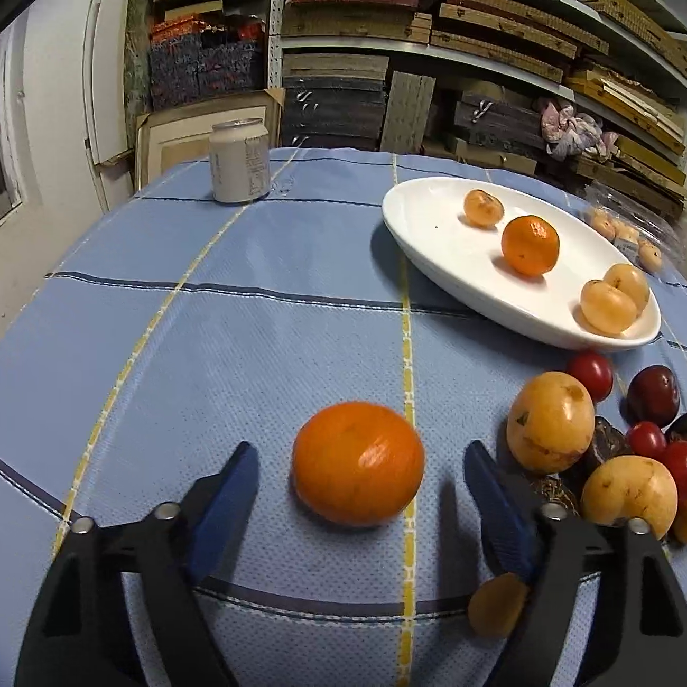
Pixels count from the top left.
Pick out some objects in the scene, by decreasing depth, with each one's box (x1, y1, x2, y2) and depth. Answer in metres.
framed picture: [135, 88, 284, 190], 0.898 m
white oval plate: [383, 178, 661, 351], 0.272 m
silver beverage can: [209, 118, 270, 203], 0.253 m
yellow potato: [603, 263, 650, 314], 0.191 m
red cherry tomato: [565, 351, 613, 403], 0.146 m
yellow potato: [506, 372, 595, 474], 0.109 m
yellow potato: [467, 573, 528, 638], 0.078 m

